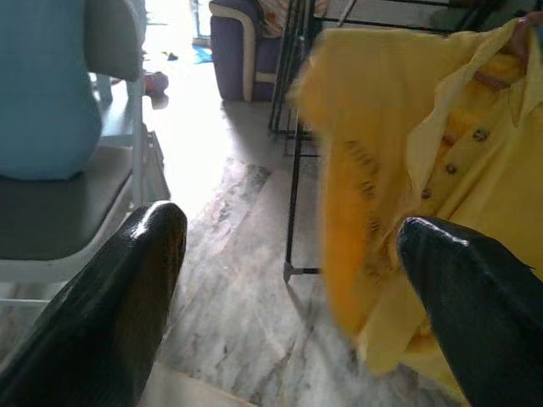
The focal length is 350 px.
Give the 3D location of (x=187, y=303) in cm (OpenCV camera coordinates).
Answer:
(-22.1, 26.0, 87.5)

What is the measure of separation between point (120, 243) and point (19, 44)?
649 millimetres

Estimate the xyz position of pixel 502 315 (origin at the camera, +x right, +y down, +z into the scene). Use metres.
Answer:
(0.042, 0.021, 0.062)

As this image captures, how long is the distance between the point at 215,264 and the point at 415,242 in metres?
0.921

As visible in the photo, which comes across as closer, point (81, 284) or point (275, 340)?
point (81, 284)

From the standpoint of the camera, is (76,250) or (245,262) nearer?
(76,250)

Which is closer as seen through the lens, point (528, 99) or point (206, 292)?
point (528, 99)

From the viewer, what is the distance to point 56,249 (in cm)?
49.8

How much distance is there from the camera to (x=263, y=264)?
0.992 meters

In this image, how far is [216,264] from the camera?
3.200 feet

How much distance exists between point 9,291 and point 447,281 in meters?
1.045

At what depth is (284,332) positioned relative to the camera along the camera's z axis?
33.05 inches

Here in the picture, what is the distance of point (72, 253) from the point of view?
0.497 meters

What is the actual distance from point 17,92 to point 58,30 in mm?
125

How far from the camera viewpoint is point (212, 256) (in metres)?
0.998

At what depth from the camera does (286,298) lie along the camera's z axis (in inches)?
35.89

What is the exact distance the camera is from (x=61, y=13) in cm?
54.1

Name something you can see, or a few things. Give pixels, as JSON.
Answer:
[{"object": "yellow shirt", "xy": [407, 170]}]
